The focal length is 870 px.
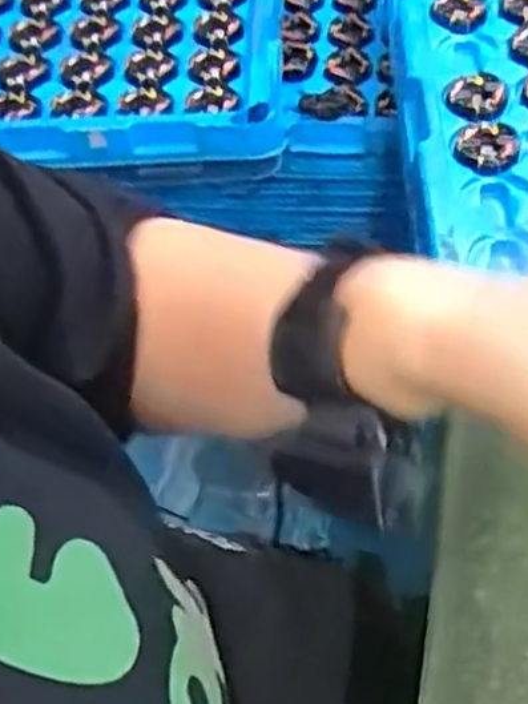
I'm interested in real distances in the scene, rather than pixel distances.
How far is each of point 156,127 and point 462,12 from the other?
189mm

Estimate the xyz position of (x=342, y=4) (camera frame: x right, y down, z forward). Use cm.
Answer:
(6.0, -25.9, 64.0)

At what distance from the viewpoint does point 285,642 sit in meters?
0.473

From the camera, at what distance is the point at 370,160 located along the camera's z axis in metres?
0.552

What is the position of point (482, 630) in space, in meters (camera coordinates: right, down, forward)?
(0.082, 0.104, 0.319)

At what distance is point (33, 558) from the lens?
9.80 inches

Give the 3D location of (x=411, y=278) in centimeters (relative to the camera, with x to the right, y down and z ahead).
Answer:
(5.0, -2.5, 28.9)

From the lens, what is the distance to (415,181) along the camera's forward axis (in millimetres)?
430

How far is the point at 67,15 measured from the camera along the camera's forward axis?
0.596 metres

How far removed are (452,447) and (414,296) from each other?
0.100 metres

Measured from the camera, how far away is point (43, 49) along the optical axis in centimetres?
57.2

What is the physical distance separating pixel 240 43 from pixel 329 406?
33.2cm

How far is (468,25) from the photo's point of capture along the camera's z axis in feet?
1.597

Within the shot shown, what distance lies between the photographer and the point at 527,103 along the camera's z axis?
1.447 feet

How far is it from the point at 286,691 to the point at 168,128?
31.9 centimetres

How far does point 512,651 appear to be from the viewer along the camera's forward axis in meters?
0.312
